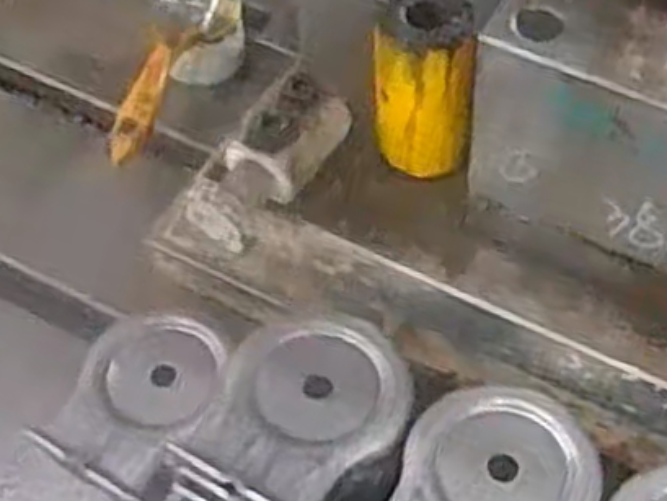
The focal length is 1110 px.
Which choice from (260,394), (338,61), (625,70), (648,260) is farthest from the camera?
(338,61)

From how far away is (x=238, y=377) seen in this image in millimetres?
597

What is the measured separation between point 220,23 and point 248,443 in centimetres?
36.8

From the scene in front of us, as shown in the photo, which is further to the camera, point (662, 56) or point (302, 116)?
point (302, 116)

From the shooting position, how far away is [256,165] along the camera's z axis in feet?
1.992

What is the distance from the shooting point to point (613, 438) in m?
0.624

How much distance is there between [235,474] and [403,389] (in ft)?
0.339

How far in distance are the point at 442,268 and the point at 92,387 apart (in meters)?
0.233

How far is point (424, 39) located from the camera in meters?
0.547

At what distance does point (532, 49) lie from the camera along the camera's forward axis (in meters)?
0.484

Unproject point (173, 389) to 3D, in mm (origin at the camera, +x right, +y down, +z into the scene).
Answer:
(-96, 84, 684)

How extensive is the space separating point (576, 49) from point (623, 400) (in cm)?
19.0

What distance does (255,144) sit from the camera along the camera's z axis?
1.986ft

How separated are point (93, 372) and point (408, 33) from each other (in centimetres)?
29.5

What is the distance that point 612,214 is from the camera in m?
0.531

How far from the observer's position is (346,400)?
600mm

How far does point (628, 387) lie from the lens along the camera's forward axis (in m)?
0.559

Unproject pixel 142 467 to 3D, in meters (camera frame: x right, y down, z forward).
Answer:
(-0.111, 0.126, 0.658)

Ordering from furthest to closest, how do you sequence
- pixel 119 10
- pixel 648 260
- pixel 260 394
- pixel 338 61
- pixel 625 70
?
1. pixel 119 10
2. pixel 338 61
3. pixel 260 394
4. pixel 648 260
5. pixel 625 70

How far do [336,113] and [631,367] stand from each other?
0.688ft

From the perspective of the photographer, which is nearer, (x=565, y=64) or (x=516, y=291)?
(x=565, y=64)

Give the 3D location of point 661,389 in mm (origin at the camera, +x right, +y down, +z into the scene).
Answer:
(165, 70, 550)

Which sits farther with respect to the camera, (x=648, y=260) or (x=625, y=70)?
(x=648, y=260)
